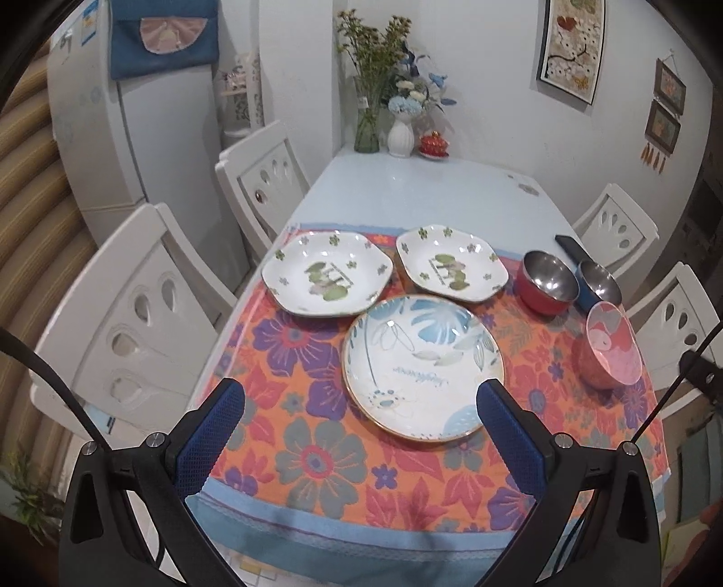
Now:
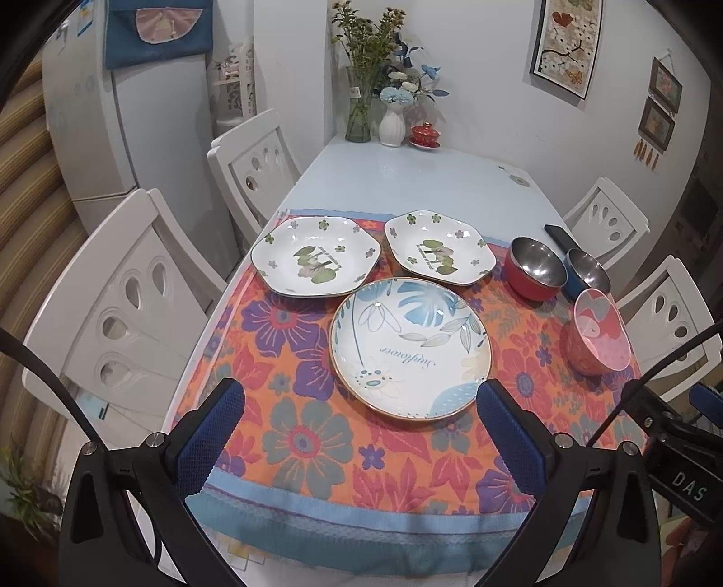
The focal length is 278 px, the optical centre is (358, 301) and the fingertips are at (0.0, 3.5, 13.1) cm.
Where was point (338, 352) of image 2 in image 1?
[351, 371]
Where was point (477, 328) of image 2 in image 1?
[490, 346]
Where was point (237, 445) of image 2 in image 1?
[250, 464]
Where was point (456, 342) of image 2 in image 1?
[469, 360]
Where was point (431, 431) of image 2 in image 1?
[444, 451]
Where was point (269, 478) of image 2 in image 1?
[283, 498]
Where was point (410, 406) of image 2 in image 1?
[423, 426]
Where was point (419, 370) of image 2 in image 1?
[432, 390]
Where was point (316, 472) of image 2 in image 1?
[329, 492]
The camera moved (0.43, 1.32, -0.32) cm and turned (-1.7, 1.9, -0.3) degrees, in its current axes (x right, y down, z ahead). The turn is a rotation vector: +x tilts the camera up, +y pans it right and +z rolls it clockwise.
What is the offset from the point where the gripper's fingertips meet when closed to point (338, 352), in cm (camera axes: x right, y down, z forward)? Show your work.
In image 1: (351, 371)
Lens distortion: too large to triangulate
Estimated depth ~ 31.0 cm
Right of the camera = (x - centre x) * depth / focal length = (338 - 358) * 31.0 / 278 = -2.2 cm
Down from the camera = (y - centre y) * depth / focal length = (352 - 301) * 31.0 / 278 = 5.7 cm
Offset = (right, down, depth) - fingertips = (-2.2, 5.7, 31.0) - (0.0, 3.5, 13.1) = (-2.2, 2.2, 17.9) cm
Between the fingers? no
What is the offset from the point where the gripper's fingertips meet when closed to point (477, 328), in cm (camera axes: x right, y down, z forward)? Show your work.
In image 1: (490, 346)
Lens distortion: too large to triangulate
Estimated depth ~ 34.2 cm
Right of the camera ~ 15.7 cm
Down from the camera ~ 3.7 cm
Offset = (right, down, depth) - fingertips = (15.7, 3.7, 34.2) - (0.0, 3.5, 13.1) = (15.7, 0.2, 21.1) cm
Between the fingers? no
